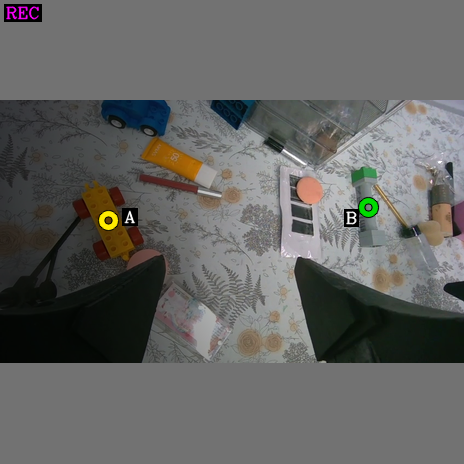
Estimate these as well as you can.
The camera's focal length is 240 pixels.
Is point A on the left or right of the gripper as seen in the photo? Left.
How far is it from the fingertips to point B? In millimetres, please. ~413 millimetres.
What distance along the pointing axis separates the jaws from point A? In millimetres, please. ~134 millimetres.
